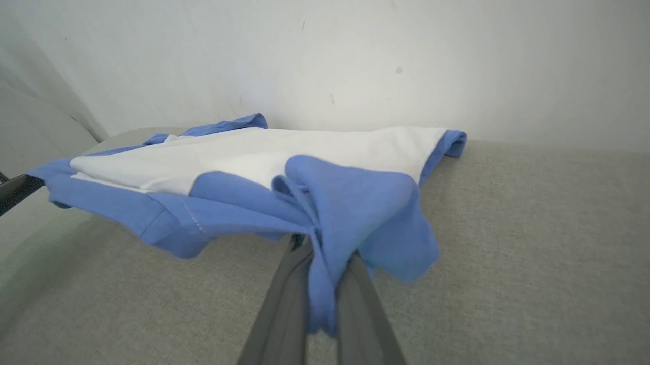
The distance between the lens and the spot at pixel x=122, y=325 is 179 mm.
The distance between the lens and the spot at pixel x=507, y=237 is 195 mm.
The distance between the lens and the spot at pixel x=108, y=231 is 255 mm.
